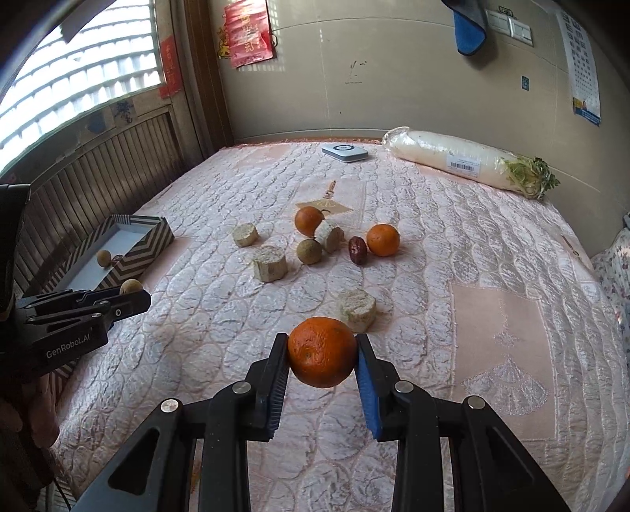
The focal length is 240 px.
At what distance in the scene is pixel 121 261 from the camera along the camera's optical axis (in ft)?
0.718

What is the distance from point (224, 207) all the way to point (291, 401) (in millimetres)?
298

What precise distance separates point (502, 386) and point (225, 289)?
247mm

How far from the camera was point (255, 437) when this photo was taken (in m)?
0.063

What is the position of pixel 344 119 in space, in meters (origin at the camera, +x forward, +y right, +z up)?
(0.649, 0.088, 0.513)

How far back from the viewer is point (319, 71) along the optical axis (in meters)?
0.544

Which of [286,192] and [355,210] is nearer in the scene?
[355,210]

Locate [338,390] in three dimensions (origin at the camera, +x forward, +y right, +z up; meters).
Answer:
(0.145, 0.014, -0.071)

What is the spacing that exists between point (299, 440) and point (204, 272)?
0.189m

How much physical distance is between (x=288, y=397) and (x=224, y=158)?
610 millimetres

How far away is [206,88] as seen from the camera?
1.872ft

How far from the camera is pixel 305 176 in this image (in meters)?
0.385

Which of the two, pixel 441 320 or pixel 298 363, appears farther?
pixel 441 320

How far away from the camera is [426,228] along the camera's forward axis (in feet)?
0.835

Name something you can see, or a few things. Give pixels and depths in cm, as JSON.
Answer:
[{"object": "red date", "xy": [357, 250], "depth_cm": 21.6}, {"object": "brown fruit", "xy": [310, 251], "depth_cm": 21.8}, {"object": "wrapped white radish", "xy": [465, 162], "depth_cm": 31.4}]

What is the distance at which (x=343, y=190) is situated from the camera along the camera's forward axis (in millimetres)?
332

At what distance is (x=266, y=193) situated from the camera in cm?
35.3
